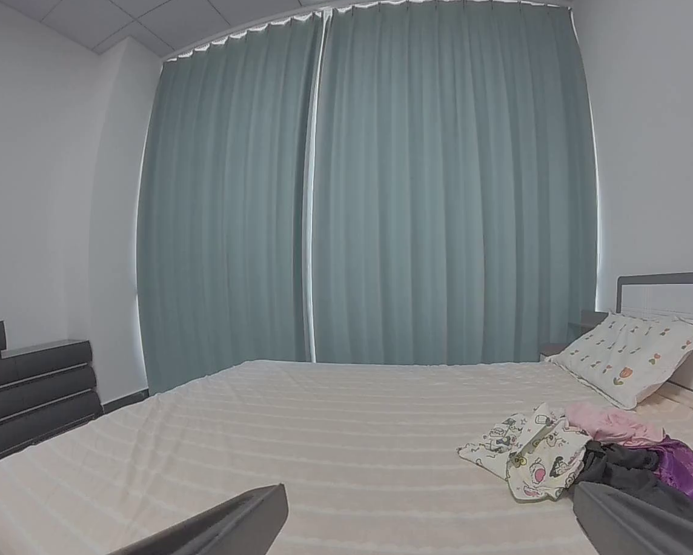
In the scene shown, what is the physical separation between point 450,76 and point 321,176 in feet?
3.47

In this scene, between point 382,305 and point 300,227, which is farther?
point 300,227

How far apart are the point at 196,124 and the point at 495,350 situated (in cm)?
273.8

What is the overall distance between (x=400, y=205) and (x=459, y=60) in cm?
109.2

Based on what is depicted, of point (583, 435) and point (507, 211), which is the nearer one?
point (583, 435)

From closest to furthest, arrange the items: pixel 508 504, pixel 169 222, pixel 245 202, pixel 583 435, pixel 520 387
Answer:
1. pixel 508 504
2. pixel 583 435
3. pixel 520 387
4. pixel 245 202
5. pixel 169 222

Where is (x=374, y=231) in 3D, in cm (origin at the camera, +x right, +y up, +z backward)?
(16.1, 28.1, -193.1)

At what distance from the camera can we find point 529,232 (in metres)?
1.67

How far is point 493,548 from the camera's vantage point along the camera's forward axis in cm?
30.2

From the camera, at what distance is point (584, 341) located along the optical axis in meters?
1.17

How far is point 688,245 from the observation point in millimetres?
730

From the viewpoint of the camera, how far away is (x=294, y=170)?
2106mm

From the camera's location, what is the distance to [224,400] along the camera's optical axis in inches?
42.88

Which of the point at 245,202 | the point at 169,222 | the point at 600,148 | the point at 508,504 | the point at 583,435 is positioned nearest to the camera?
the point at 508,504

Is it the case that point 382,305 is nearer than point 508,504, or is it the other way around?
point 508,504

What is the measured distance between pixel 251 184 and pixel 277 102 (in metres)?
0.60

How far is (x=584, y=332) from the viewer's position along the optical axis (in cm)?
143.3

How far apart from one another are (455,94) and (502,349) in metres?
1.64

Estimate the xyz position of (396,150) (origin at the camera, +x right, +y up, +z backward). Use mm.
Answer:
(281, 791, -1913)

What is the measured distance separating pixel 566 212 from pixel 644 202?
57.3 centimetres

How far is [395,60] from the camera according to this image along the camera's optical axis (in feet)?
6.40

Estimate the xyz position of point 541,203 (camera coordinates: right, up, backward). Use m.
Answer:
(1.139, 0.491, -1.654)

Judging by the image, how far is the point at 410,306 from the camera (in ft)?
6.06
